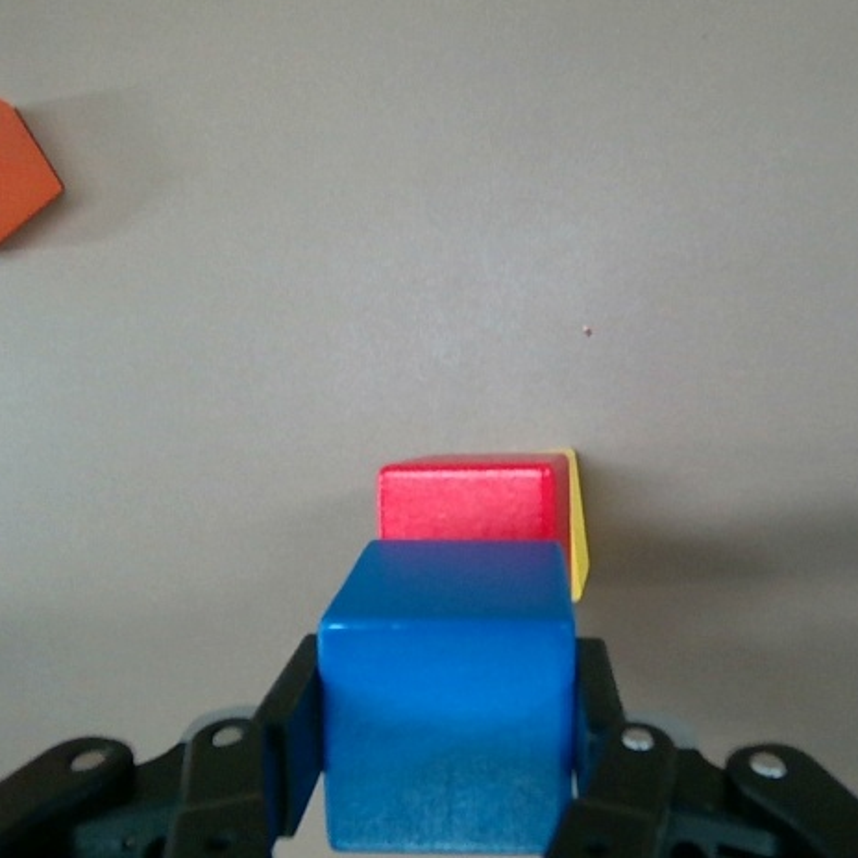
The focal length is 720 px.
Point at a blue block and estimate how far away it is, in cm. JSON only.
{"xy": [446, 635], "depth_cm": 13.4}
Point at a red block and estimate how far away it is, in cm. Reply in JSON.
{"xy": [457, 496], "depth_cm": 18.7}
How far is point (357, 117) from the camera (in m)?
0.30
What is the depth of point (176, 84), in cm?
31.1
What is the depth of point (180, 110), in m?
0.31
